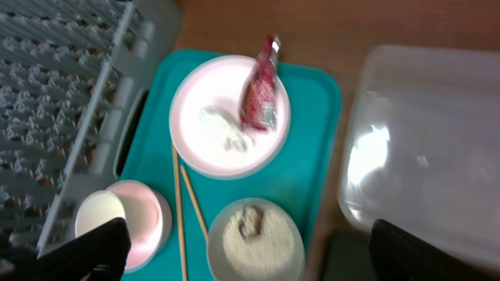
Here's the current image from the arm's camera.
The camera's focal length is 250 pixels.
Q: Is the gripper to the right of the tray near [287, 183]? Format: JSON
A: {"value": false}
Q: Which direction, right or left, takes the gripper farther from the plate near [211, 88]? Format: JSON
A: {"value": "right"}
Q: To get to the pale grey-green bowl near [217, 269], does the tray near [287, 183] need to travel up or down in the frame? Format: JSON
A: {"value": "down"}
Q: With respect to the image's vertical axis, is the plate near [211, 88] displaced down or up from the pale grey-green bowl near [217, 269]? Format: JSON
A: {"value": "up"}
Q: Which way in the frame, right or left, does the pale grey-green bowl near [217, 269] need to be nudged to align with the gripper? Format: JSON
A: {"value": "right"}
